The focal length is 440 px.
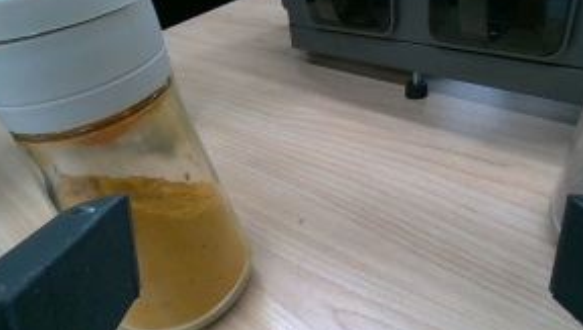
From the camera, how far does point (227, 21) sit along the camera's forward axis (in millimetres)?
529

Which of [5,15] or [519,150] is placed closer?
[5,15]

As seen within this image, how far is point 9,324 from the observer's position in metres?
0.055

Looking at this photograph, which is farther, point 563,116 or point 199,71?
point 199,71

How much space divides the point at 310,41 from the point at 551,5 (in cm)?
17.2

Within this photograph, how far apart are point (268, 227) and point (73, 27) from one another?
0.144m

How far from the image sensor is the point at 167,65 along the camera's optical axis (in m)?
0.133

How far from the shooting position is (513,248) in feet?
0.605

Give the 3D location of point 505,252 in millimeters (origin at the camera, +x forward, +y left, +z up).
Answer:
(184, -92, -37)

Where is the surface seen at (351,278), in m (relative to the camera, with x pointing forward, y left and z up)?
(0.189, -0.026, -0.049)

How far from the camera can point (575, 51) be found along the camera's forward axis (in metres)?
0.207

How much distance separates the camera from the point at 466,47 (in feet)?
0.801

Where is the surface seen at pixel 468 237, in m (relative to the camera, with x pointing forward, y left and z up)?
(0.194, -0.080, -0.033)

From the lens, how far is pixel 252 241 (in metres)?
0.218

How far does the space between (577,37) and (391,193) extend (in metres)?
0.114

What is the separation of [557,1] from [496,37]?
3.2cm

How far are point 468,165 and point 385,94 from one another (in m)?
0.095

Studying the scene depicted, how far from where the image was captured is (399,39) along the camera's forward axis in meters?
0.278

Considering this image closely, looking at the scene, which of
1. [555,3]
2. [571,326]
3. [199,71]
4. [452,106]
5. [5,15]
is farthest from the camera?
[199,71]

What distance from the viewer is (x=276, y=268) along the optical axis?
0.667 feet

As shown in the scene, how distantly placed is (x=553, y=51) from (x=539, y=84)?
2.1 cm

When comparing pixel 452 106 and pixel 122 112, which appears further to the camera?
pixel 452 106

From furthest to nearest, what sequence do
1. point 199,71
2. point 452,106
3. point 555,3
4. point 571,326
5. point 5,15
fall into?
point 199,71
point 452,106
point 555,3
point 571,326
point 5,15
